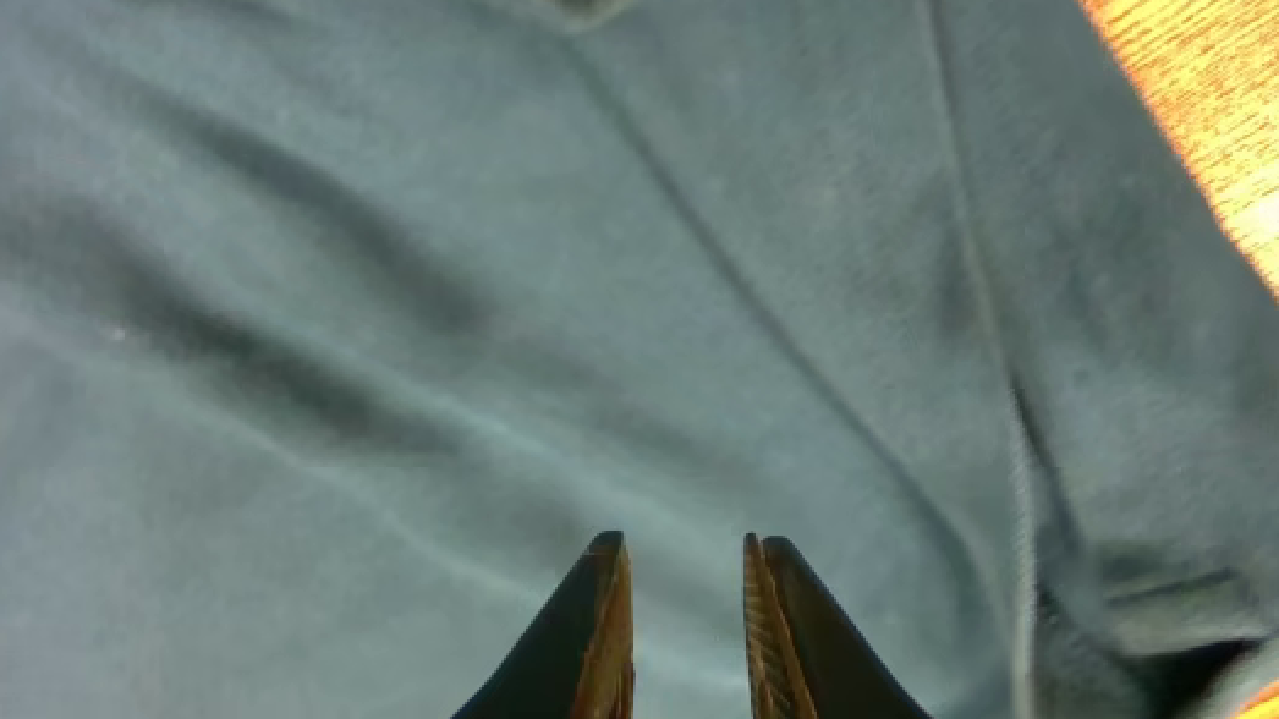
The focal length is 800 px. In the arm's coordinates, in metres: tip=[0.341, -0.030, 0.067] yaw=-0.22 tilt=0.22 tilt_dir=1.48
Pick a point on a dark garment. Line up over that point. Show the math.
Dark garment: at (529, 211)
Going straight down, the gripper lands at: (715, 371)
Error right in the image ≈ -0.038 m
Error up in the image ≈ 0.033 m
Image right, in the arm's axes = (cos(yaw), sin(yaw)) = (cos(-0.22), sin(-0.22)) = (0.976, -0.218)
Image up, in the arm's axes = (-sin(yaw), cos(yaw)) = (0.218, 0.976)
Move = error right * image right + error up * image up = -0.038 * (0.976, -0.218) + 0.033 * (0.218, 0.976) = (-0.030, 0.040) m
New position = tip + move = (0.341, -0.030) + (-0.030, 0.040) = (0.311, 0.010) m
Length of the move = sqrt((-0.030)^2 + 0.040^2) = 0.050 m
Lined up already (within 0.02 m)? 0.050 >= 0.02, so no
